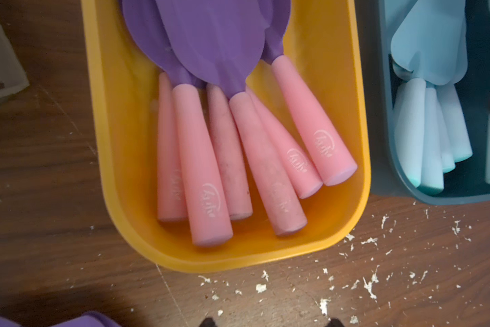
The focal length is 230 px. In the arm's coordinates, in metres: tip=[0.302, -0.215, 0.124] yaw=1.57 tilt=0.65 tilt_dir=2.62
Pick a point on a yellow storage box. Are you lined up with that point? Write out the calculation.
Yellow storage box: pixel (100, 119)
Going straight down, the gripper lands at: (223, 258)
Error right in the image ≈ -0.075 m
Error up in the image ≈ 0.083 m
Image right, in the arm's axes = (cos(yaw), sin(yaw)) = (cos(1.57), sin(1.57)) = (0.001, 1.000)
Image up, in the arm's axes = (-sin(yaw), cos(yaw)) = (-1.000, 0.001)
Move = error right × image right + error up × image up = -0.075 × (0.001, 1.000) + 0.083 × (-1.000, 0.001) = (-0.083, -0.075) m
Target = tip + move = (0.302, -0.215) + (-0.083, -0.075) = (0.219, -0.290) m
Length of the move = √((-0.083)² + (-0.075)²) = 0.112 m
Lined up (within 0.02 m)? 0.112 ≥ 0.02, so no
